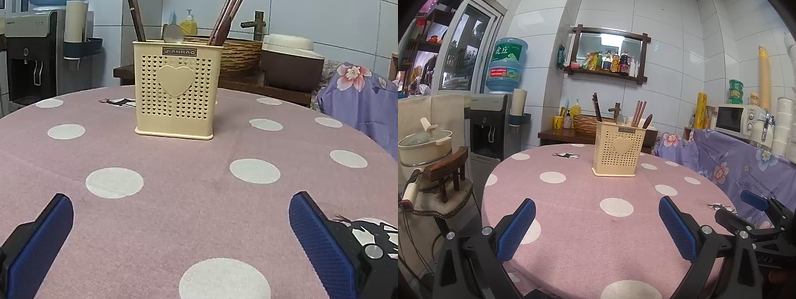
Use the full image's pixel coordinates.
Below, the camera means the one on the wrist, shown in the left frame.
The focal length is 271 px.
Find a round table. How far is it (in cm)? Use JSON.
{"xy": [172, 208], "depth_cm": 27.9}
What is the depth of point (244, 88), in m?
0.954
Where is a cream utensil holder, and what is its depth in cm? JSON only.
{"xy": [176, 93], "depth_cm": 43.6}
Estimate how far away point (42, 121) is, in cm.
49.4
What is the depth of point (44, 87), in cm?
103.1
